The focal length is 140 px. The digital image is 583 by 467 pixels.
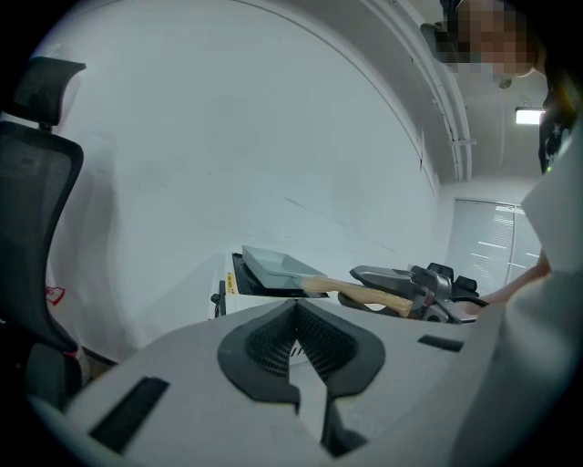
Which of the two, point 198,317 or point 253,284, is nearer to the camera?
point 253,284

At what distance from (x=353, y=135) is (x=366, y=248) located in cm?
63.9

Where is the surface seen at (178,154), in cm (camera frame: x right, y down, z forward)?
(-35.2, -24.2, 31.7)

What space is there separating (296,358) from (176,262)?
1.438 feet

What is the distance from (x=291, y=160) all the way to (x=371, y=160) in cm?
51.9

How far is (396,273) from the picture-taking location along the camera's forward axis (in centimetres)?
16.1

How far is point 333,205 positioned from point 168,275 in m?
0.694

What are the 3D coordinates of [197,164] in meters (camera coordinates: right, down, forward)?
(-0.295, -0.212, 0.350)

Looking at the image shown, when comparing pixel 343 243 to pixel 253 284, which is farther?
pixel 343 243

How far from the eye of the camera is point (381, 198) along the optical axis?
76.4cm

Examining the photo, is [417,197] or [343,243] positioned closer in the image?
[343,243]

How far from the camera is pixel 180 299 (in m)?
0.376

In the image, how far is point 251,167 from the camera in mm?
425

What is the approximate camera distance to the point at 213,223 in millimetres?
402

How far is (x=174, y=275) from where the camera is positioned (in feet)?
1.187

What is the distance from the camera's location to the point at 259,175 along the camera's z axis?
44.1 centimetres

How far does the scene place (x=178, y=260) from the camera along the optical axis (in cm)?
36.4
